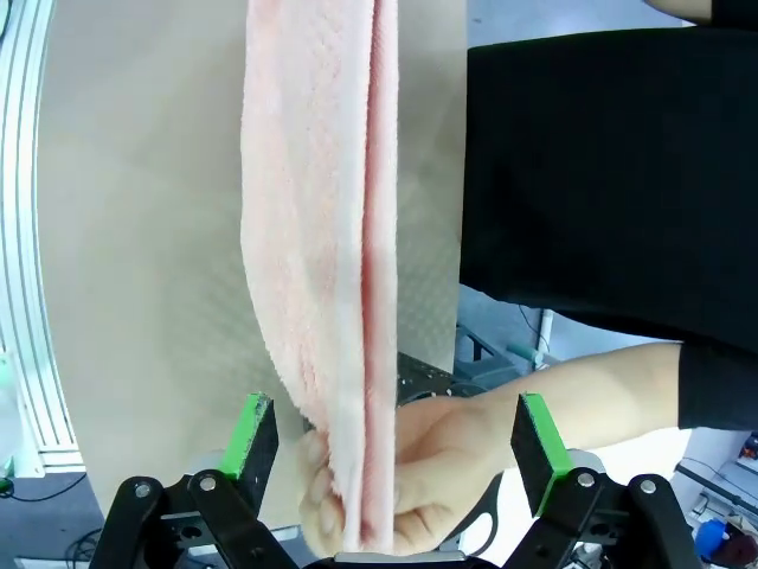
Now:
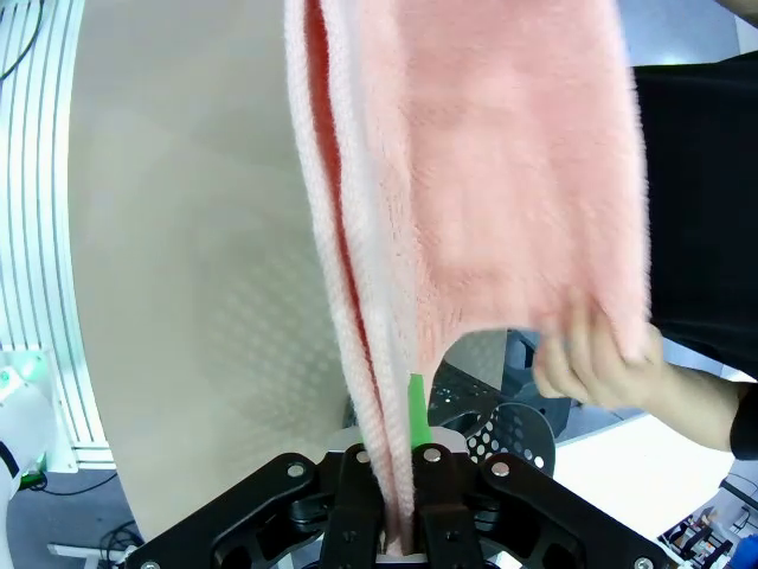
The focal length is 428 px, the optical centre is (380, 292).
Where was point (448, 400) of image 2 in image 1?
[403, 383]
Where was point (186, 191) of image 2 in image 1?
[150, 191]
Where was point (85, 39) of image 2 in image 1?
[55, 43]
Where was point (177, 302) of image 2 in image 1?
[141, 300]
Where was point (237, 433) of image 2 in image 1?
[202, 427]
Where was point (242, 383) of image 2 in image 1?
[205, 377]
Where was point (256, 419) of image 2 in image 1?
[219, 412]
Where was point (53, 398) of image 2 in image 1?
[19, 402]
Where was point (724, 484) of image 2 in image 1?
[679, 468]
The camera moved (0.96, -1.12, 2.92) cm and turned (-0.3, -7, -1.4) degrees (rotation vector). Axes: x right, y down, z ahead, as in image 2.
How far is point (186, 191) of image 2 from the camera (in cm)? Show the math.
In image 1: (150, 191)
Lens distortion: too large to triangulate
Depth ≈ 45.4 cm
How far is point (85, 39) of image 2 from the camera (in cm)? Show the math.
In image 1: (55, 43)
Lens distortion: too large to triangulate
Depth ≈ 36.3 cm
